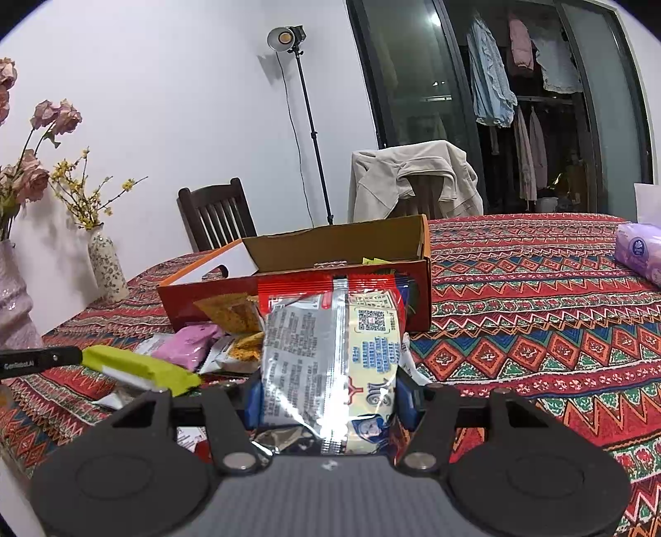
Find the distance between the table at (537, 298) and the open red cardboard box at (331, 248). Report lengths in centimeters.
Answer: I'd say 32.7 centimeters.
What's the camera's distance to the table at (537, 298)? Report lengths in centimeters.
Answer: Depth: 28.6 centimeters.
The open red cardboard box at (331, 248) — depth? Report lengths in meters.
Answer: Approximately 0.504 meters.
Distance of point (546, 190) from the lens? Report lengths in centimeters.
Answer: 273.5 centimeters.
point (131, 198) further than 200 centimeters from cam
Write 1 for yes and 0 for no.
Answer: 0
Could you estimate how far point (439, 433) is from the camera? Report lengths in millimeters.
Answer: Somewhere near 67 millimeters.
